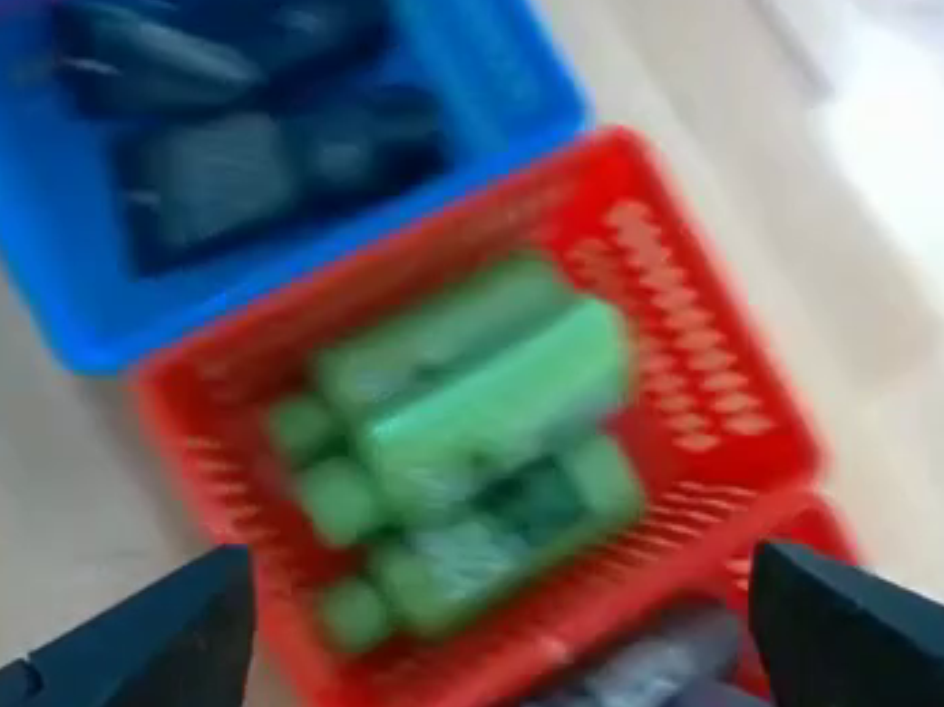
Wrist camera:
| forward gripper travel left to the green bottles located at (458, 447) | 12 cm |
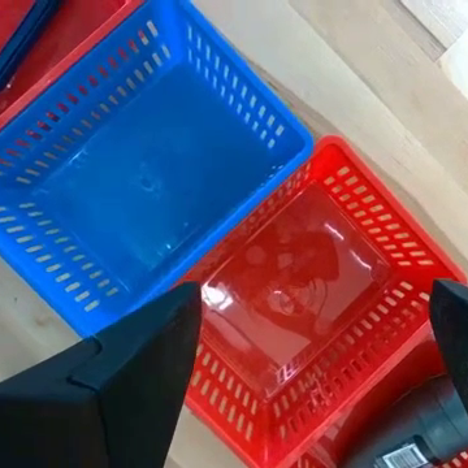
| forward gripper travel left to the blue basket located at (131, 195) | 16 cm |
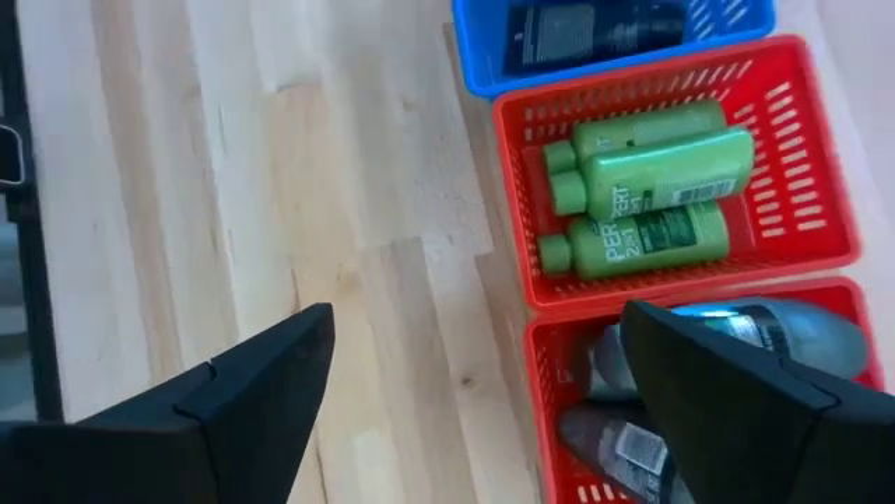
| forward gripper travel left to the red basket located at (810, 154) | 13 cm |
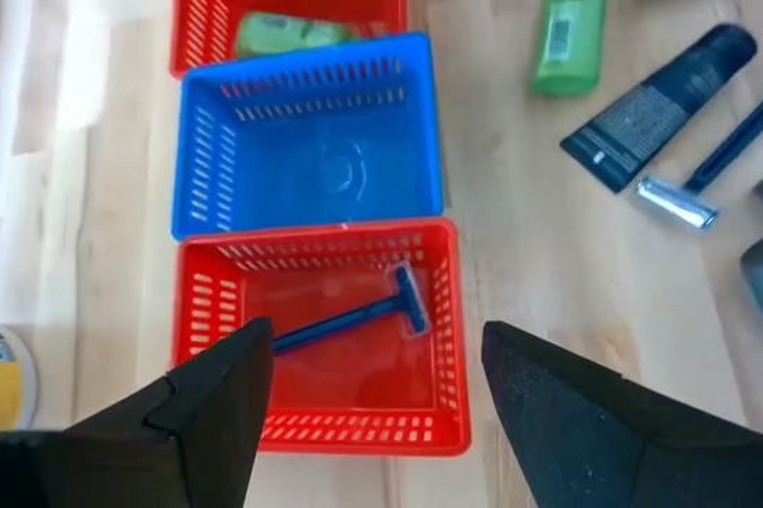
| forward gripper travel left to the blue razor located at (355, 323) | 14 cm |
